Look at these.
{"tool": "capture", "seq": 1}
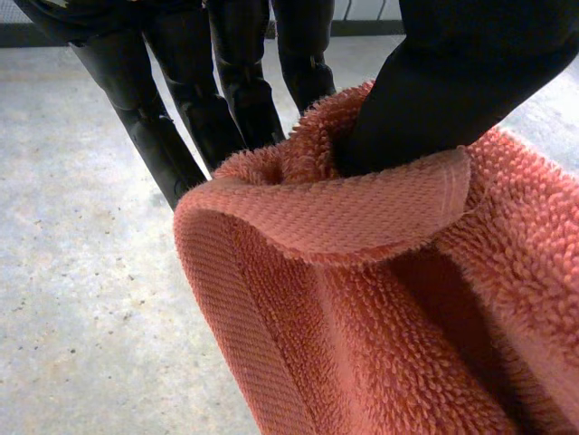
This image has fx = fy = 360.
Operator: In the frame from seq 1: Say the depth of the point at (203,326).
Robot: 72.5 cm
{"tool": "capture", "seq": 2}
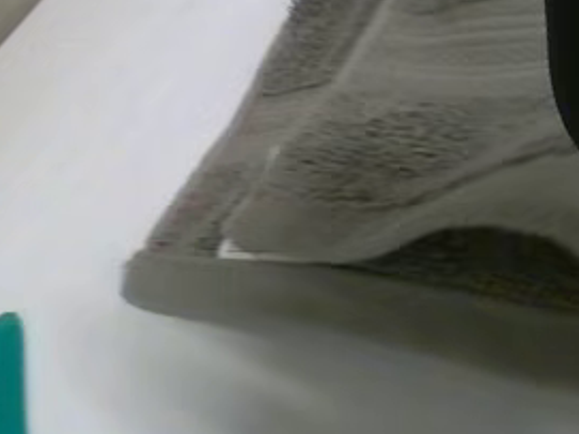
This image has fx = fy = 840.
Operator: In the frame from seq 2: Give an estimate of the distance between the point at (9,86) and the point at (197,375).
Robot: 36.6 cm
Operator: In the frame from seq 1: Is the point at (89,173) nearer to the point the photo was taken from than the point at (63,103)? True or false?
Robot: true
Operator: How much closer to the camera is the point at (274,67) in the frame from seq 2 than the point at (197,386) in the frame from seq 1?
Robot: 31.1 cm
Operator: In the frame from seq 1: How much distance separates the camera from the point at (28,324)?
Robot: 66.0 cm
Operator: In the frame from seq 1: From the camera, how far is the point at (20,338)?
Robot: 64.3 cm
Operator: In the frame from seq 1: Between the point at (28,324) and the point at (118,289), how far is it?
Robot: 16.1 cm
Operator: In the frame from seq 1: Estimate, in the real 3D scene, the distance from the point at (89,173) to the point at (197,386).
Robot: 59.7 cm
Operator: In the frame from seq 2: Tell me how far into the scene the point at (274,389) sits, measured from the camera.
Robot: 24.9 cm
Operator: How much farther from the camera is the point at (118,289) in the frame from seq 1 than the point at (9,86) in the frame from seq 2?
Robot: 16.9 cm
